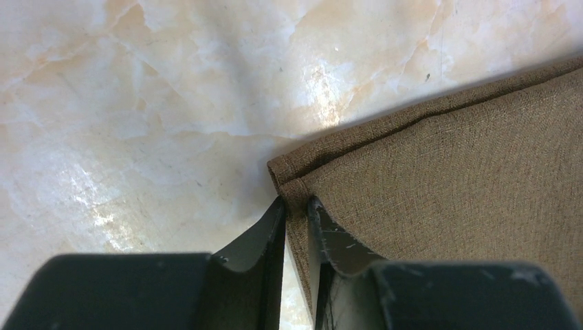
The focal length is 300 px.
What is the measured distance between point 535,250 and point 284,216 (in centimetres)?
20.9

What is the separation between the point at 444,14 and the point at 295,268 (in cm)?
15.4

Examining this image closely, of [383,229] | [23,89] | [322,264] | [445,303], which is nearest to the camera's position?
[445,303]

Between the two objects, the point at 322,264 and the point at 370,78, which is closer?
the point at 322,264

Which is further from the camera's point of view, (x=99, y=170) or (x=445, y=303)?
(x=99, y=170)

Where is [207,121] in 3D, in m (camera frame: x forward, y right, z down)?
(0.130, -0.039, -0.019)

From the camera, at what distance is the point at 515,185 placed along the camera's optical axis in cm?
19.2

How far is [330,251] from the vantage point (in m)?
0.079

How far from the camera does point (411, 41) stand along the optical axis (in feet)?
0.479

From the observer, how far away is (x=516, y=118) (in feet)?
0.568

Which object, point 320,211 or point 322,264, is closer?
point 322,264

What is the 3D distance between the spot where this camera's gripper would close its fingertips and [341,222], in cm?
3.1

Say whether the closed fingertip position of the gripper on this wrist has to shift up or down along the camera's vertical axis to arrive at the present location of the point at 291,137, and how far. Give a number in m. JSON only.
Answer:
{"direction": "up", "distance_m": 0.033}

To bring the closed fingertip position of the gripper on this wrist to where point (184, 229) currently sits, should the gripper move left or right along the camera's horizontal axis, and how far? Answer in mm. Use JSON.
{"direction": "left", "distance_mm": 54}

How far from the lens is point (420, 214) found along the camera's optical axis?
0.583ft

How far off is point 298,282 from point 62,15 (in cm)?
16.2

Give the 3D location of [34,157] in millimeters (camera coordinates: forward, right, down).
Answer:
(116, -103, -3)

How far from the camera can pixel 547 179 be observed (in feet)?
0.649

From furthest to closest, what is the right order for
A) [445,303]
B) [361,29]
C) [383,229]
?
[383,229], [361,29], [445,303]

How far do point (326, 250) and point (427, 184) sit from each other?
11.4 cm

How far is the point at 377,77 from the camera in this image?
5.76 inches

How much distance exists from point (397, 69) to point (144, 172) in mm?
129

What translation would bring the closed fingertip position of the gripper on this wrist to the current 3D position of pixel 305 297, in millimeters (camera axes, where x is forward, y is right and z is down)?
(27, 5, 59)

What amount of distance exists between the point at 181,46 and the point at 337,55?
68mm

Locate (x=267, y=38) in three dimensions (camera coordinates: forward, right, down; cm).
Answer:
(12.7, -1.2, -5.4)

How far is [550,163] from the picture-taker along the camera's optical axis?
7.63 inches

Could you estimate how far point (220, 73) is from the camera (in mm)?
126
